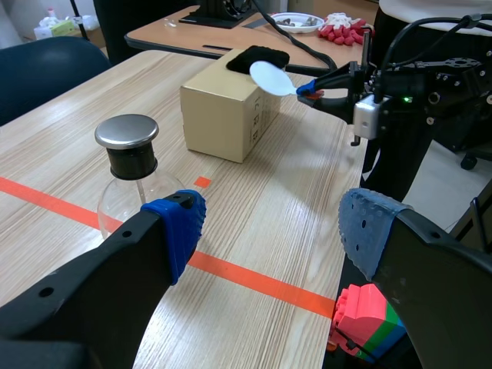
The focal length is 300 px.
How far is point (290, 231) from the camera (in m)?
0.367
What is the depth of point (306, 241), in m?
0.357
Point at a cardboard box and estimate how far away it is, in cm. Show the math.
Position in the image: (227, 113)
Edges: (196, 75), (253, 147)
Size in pixels = sqrt((253 - 196)^2 + (147 - 75)^2) = 92 px
True size ≈ 13.3 cm
Depth = focal length * true size / size in pixels = 300 * 13.3 / 92 = 43.4 cm
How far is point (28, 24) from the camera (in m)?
2.110
